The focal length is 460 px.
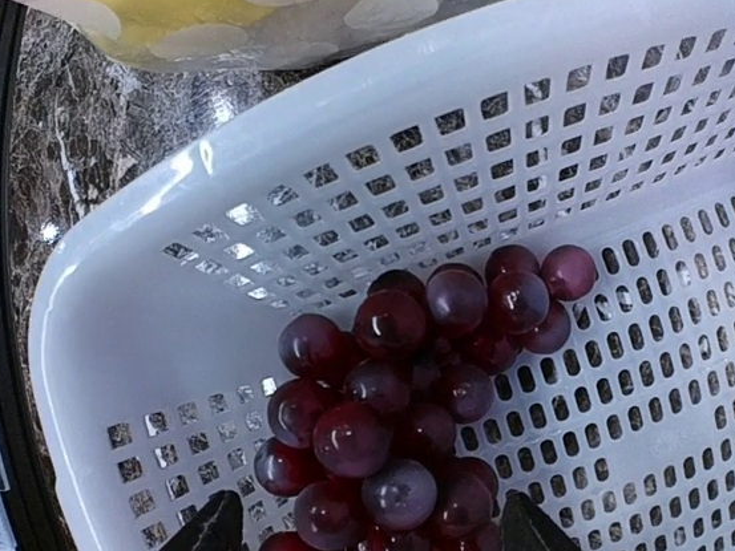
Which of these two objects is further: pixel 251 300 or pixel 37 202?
pixel 37 202

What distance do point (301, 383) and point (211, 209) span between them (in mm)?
58

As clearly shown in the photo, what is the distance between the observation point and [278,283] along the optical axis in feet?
0.473

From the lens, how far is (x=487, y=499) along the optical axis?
0.121 meters

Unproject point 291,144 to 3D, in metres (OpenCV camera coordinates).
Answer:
(-0.016, -0.027, 0.090)

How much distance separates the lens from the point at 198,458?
134 millimetres

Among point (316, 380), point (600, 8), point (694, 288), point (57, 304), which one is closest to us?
point (600, 8)

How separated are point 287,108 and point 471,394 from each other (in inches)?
4.05

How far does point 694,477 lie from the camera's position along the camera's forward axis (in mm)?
145

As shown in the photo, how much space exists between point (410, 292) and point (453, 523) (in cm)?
7.1

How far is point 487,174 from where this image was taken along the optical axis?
118mm

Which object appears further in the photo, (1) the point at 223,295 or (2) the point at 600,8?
(1) the point at 223,295

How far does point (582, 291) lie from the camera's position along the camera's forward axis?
14.7 cm

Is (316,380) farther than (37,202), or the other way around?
(37,202)

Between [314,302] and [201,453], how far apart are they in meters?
0.067

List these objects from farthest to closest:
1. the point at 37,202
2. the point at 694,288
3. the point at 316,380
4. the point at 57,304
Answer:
the point at 37,202, the point at 694,288, the point at 316,380, the point at 57,304

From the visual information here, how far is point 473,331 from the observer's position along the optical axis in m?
0.145

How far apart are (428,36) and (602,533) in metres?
0.192

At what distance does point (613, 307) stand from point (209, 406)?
0.506 feet

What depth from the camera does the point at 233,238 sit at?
4.47 inches

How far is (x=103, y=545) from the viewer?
9.7 cm

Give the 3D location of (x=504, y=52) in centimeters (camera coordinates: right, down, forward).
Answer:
(2.8, -4.5, 8.2)

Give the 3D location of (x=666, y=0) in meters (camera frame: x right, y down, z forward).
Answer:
(0.065, -0.060, 0.072)
